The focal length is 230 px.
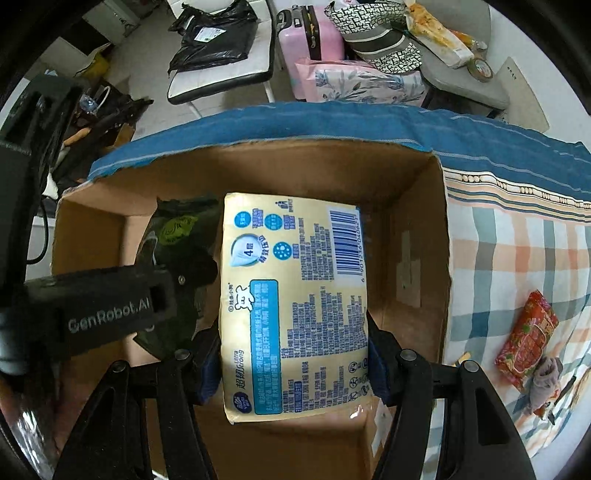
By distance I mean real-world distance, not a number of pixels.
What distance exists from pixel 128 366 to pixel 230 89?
87.7cm

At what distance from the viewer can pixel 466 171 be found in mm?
185

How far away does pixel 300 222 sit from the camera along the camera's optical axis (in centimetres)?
9.7

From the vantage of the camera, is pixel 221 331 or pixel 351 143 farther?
pixel 351 143

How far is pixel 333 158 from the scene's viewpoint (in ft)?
0.38

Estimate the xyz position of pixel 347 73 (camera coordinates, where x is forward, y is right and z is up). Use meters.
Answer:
(0.612, 0.190, 0.629)

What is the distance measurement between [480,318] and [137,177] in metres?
0.34

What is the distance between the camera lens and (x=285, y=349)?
8.4 centimetres

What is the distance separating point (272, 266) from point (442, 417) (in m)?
0.27

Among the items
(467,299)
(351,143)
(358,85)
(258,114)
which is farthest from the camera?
(358,85)

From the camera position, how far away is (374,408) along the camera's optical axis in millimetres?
165

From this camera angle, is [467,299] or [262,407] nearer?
[262,407]

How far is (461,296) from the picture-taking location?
7.01 inches

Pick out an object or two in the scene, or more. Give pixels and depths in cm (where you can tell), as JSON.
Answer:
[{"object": "red snack packet", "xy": [528, 336]}, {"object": "pale yellow tissue pack", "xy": [292, 295], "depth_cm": 8.9}, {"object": "blue-bordered plaid cloth", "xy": [517, 236]}, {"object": "pink suitcase", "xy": [307, 37]}, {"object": "black bag", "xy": [214, 37]}, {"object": "white chair", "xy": [222, 70], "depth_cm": 60.0}]

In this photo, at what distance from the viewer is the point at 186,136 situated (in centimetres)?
24.0

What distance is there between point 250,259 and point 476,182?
0.812 feet

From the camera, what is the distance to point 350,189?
0.518 feet

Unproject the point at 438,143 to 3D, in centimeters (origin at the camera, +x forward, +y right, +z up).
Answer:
(19.5, 16.0, 11.9)
